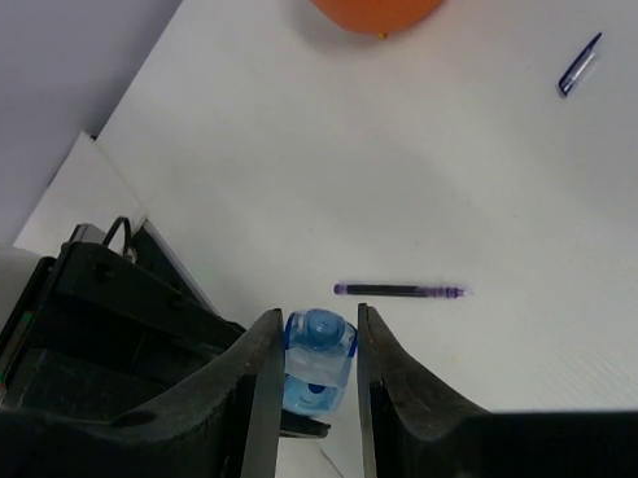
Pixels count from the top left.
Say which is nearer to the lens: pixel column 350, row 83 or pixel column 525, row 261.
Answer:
pixel column 525, row 261
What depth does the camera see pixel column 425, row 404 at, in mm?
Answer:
77
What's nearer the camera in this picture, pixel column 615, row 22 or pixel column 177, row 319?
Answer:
pixel column 177, row 319
